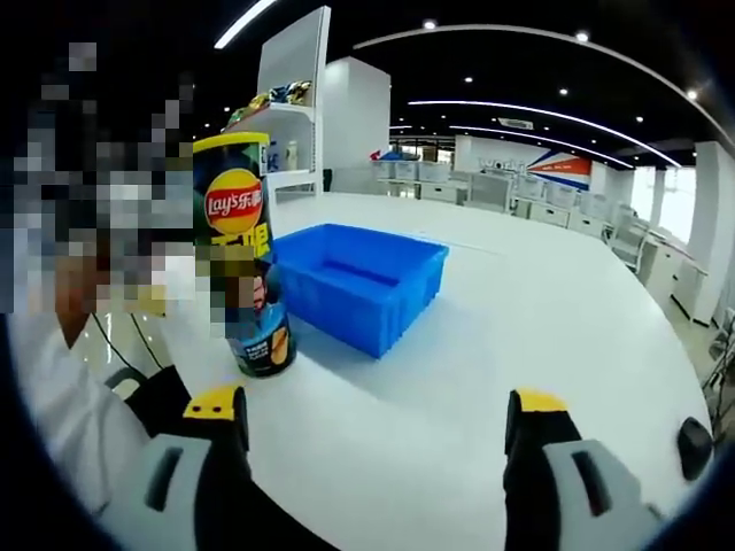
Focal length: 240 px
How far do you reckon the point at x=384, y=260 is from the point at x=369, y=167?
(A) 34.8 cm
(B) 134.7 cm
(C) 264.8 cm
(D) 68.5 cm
(C)
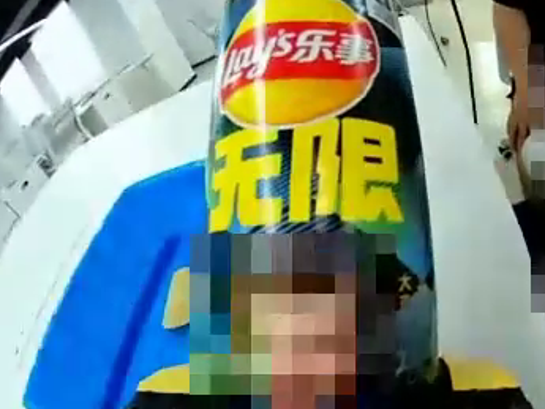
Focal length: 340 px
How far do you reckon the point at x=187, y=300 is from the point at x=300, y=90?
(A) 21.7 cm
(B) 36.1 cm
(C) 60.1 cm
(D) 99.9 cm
(A)
